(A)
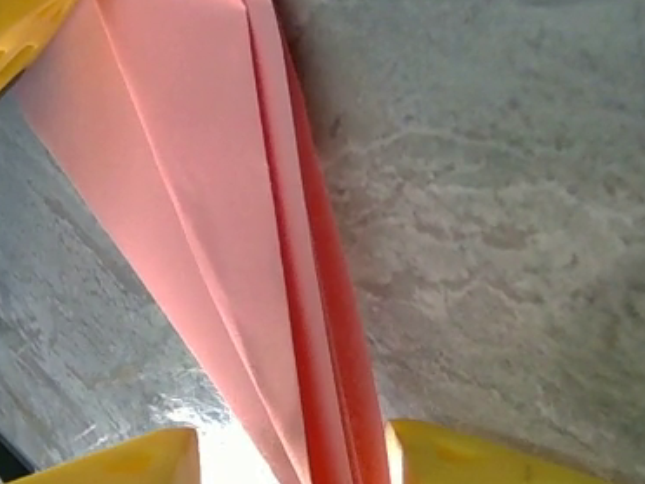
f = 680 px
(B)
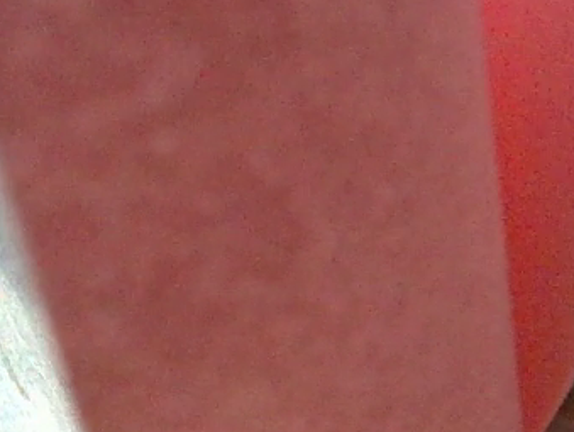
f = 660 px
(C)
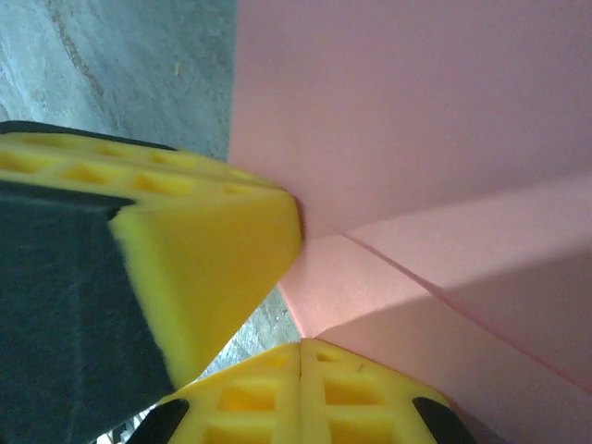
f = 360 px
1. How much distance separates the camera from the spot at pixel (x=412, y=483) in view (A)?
0.078m
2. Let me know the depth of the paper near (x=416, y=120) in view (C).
0.059m
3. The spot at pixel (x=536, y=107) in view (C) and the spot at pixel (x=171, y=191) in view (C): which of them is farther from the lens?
the spot at pixel (x=171, y=191) in view (C)
